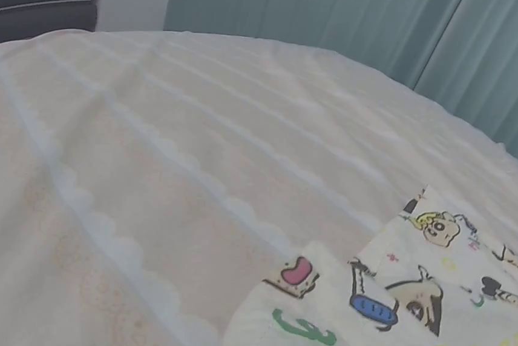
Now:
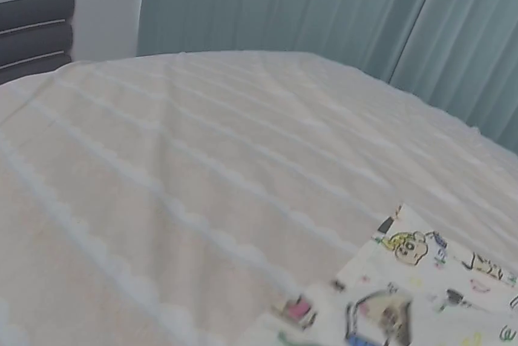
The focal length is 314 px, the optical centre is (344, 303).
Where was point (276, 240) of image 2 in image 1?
[179, 232]
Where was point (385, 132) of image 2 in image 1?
[396, 127]
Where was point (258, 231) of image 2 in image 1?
[159, 216]
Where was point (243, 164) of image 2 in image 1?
[187, 133]
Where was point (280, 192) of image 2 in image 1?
[221, 169]
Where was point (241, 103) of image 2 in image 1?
[225, 76]
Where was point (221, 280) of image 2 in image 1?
[61, 287]
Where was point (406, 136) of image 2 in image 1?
[422, 135]
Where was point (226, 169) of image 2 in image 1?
[160, 136]
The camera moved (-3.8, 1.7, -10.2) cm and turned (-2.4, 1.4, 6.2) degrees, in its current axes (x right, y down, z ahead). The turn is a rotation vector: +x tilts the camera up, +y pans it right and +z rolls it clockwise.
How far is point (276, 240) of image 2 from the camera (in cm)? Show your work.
Match in image 1: (179, 232)
Lens distortion: too large to triangulate
Estimated depth ≈ 25.0 cm
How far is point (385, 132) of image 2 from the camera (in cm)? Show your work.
Match in image 1: (396, 127)
Lens distortion: too large to triangulate
Estimated depth ≈ 55.7 cm
